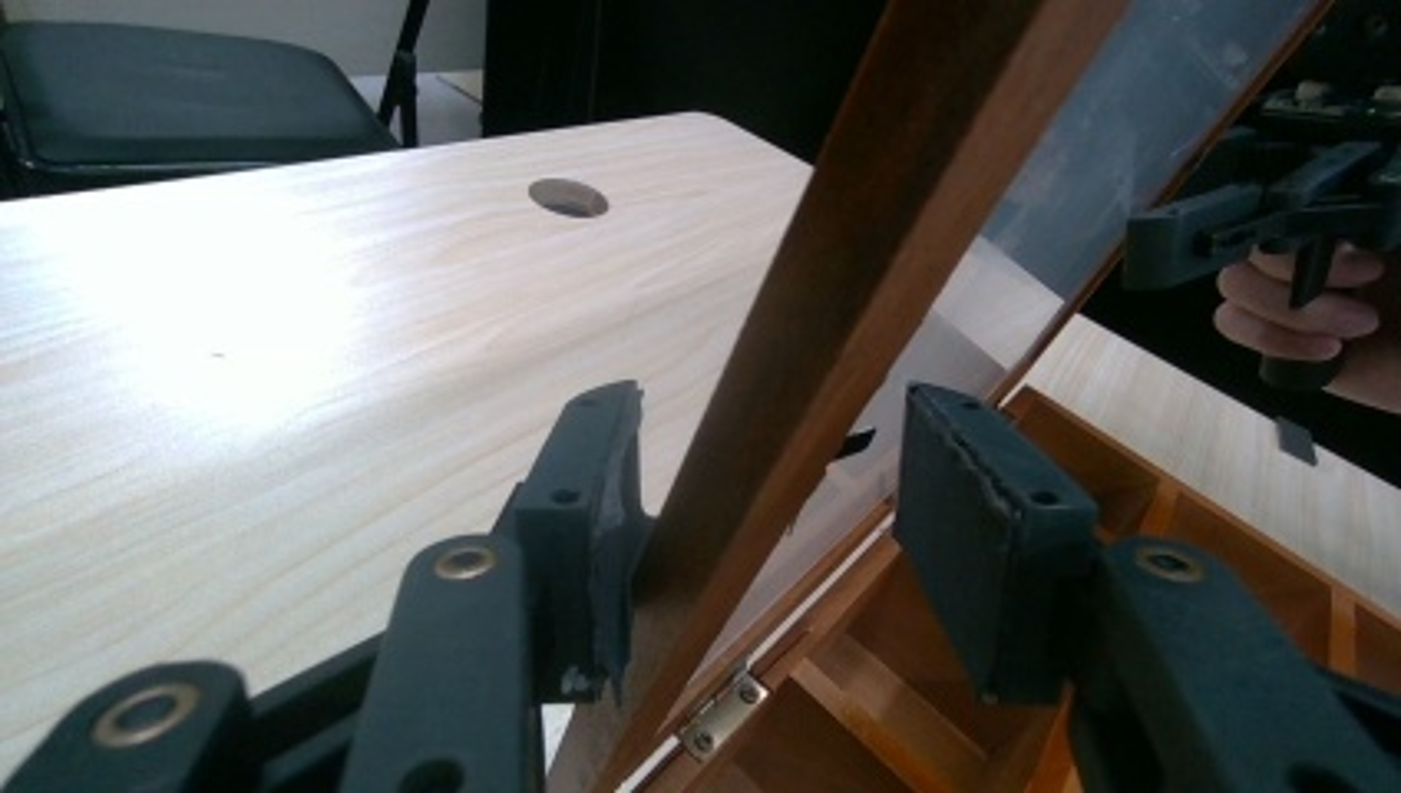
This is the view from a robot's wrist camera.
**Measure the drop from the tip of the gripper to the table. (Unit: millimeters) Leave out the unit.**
127

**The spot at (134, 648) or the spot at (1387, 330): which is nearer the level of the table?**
spot at (134, 648)

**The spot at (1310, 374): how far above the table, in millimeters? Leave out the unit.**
99

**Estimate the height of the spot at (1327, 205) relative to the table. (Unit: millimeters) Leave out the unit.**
163

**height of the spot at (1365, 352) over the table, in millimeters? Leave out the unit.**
113

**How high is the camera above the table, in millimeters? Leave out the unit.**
200

